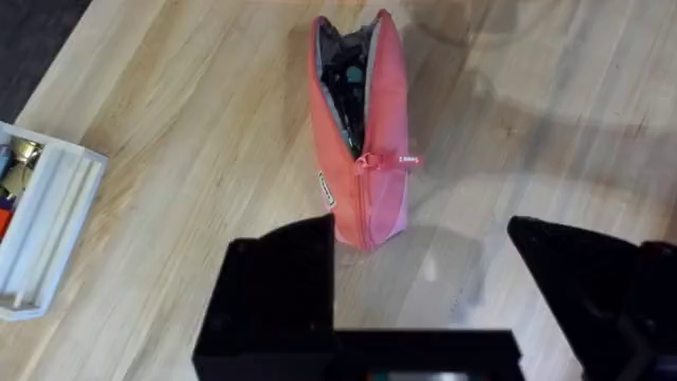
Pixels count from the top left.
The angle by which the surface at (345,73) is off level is 13°.
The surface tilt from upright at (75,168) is 58°.
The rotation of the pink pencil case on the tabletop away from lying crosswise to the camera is 84°.
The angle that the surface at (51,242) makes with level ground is 10°.
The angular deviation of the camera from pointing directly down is 11°.
